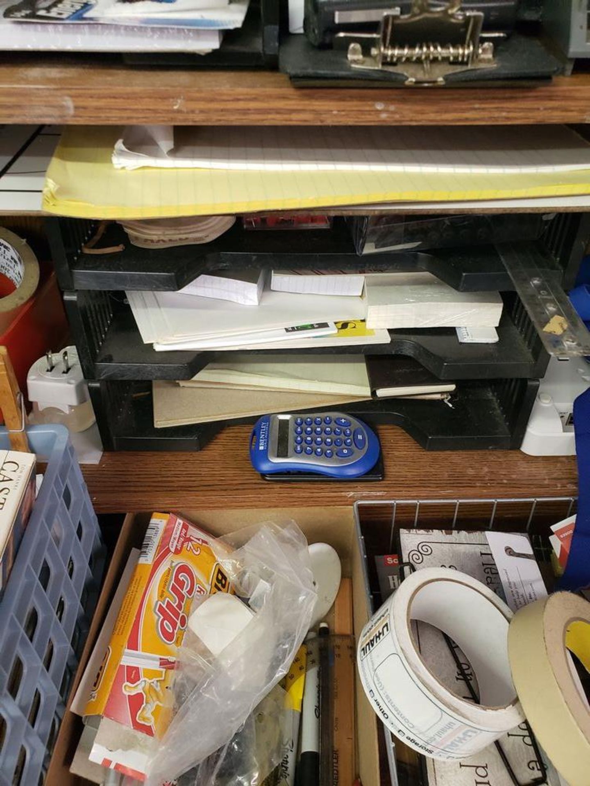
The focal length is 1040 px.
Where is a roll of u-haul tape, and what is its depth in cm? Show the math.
Location: (420, 685)
Endpoints: (426, 569), (453, 757)
Size in the image = sqrt((453 - 426)^2 + (757 - 569)^2) = 190 px
Physical size: about 11.8 cm
Depth = focal length * physical size / size in the image = 1040 * 11.8 / 190 = 64.6 cm
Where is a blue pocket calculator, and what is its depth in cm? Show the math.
Location: (313, 445)
Endpoints: (250, 442), (379, 446)
Size in the image = sqrt((379 - 250)^2 + (446 - 442)^2) = 129 px
Physical size: about 9.8 cm
Depth = focal length * physical size / size in the image = 1040 * 9.8 / 129 = 79.0 cm
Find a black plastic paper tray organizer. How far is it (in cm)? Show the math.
Location: (430, 349)
Endpoints: (76, 341), (548, 357)
Size in the image = sqrt((548 - 76)^2 + (357 - 341)^2) = 472 px
Physical size: about 33.7 cm
Depth = focal length * physical size / size in the image = 1040 * 33.7 / 472 = 74.3 cm
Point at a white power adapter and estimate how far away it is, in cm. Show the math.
Location: (60, 391)
Endpoints: (47, 352), (72, 431)
Size in the image = sqrt((72 - 47)^2 + (431 - 352)^2) = 83 px
Physical size: about 6.1 cm
Depth = focal length * physical size / size in the image = 1040 * 6.1 / 83 = 76.4 cm
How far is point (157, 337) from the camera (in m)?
0.720
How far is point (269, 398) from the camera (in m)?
0.814
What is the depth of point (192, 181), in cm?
64.2
